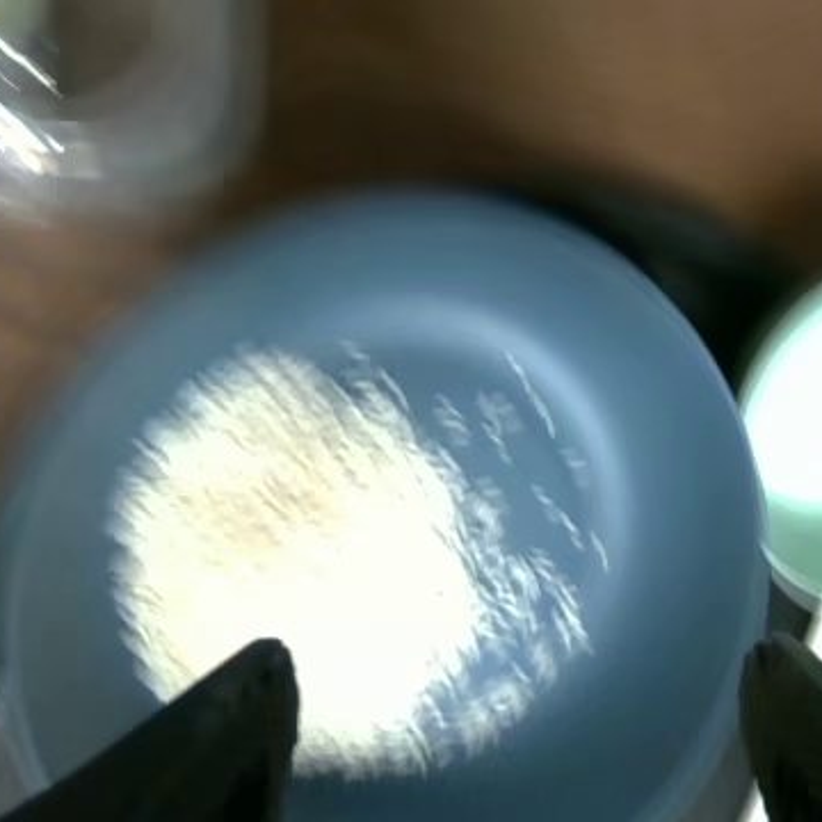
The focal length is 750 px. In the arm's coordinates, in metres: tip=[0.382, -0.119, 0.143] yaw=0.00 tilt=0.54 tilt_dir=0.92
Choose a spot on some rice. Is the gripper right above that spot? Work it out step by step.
Rice: pixel (311, 535)
Where the gripper would land: (359, 506)
Offset right in the image ≈ -0.014 m
Offset up in the image ≈ -0.008 m
Image right, in the arm's axes = (cos(yaw), sin(yaw)) = (cos(0.00), sin(0.00)) = (1.000, 0.000)
Image up, in the arm's axes = (-sin(yaw), cos(yaw)) = (0.000, 1.000)
Move = offset right × image right + offset up × image up = -0.014 × (1.000, 0.000) + (-0.008) × (0.000, 1.000) = (-0.014, -0.008) m
Target = tip + move = (0.382, -0.119) + (-0.014, -0.008) = (0.368, -0.127) m
Length of the move = √((-0.014)² + (-0.008)²) = 0.016 m
Lined up (within 0.02 m)? 0.016 < 0.02, so yes
